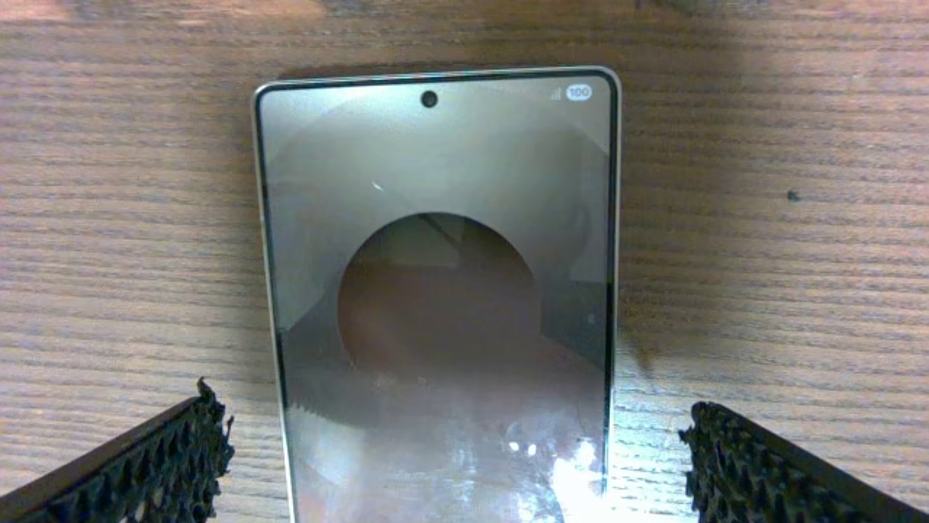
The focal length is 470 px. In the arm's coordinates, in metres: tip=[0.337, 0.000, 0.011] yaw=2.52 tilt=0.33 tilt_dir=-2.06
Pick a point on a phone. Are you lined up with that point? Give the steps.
Phone: at (440, 175)
Going straight down, the gripper lands at: (466, 399)
Error right in the picture: about -0.006 m
Error up in the picture: about 0.051 m
Picture right, in the arm's axes = (cos(yaw), sin(yaw)) = (cos(2.52), sin(2.52)) = (-0.813, 0.582)
Picture up, in the arm's axes = (-sin(yaw), cos(yaw)) = (-0.582, -0.813)
Move = error right * picture right + error up * picture up = -0.006 * (-0.813, 0.582) + 0.051 * (-0.582, -0.813) = (-0.025, -0.045) m
New position = tip + move = (0.337, 0.000) + (-0.025, -0.045) = (0.312, -0.045) m
Distance to move = sqrt((-0.025)^2 + (-0.045)^2) = 0.051 m
Lined up (within 0.02 m)? 0.051 >= 0.02, so no
